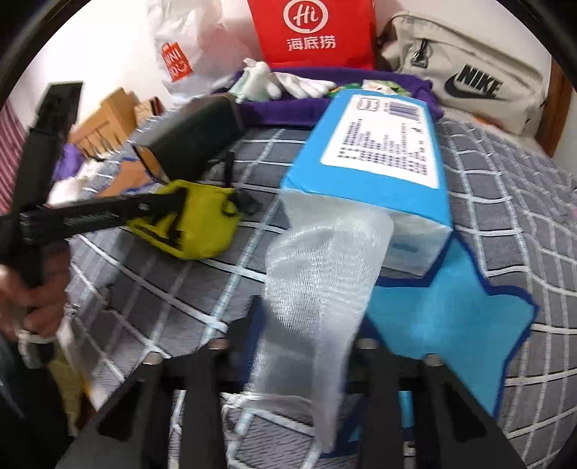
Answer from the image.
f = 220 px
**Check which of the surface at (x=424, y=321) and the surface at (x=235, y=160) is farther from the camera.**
the surface at (x=235, y=160)

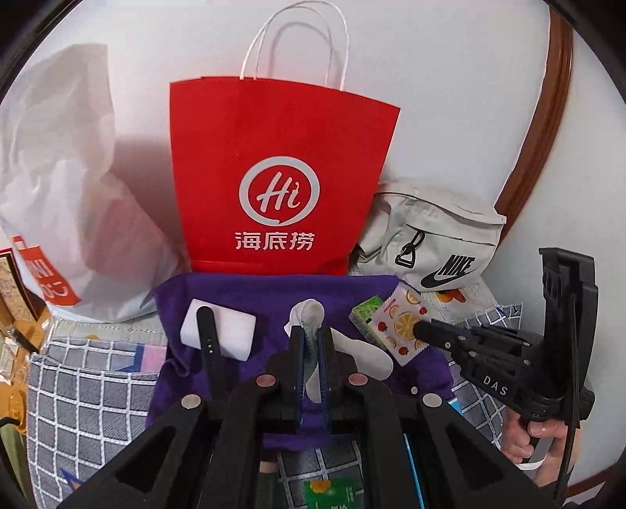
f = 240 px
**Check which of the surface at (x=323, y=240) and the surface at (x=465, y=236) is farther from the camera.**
the surface at (x=465, y=236)

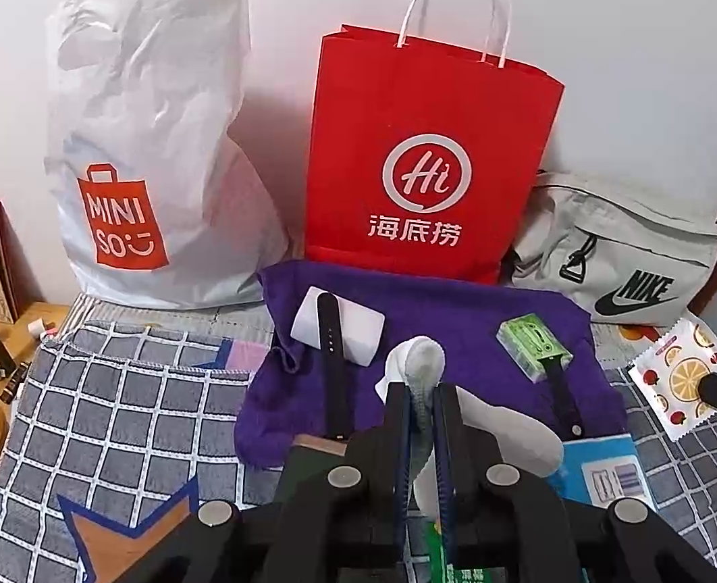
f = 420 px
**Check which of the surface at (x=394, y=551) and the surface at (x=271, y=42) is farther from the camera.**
the surface at (x=271, y=42)

